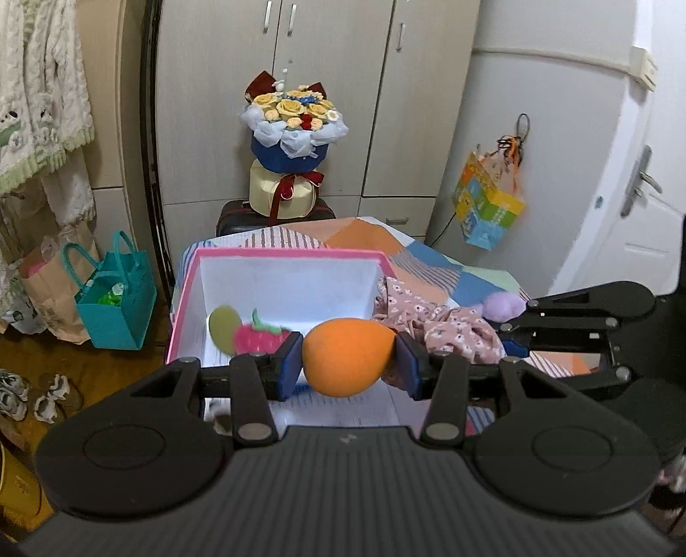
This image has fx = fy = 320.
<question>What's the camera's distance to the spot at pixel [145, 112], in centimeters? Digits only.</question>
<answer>56.9</answer>
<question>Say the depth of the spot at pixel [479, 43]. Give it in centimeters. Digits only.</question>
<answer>94.5</answer>
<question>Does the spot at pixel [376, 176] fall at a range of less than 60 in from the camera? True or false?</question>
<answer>true</answer>
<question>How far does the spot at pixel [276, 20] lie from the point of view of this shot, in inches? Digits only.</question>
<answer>28.0</answer>
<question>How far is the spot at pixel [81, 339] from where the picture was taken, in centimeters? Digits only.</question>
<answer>76.7</answer>
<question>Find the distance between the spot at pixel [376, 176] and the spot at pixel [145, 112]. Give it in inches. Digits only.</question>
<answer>31.8</answer>
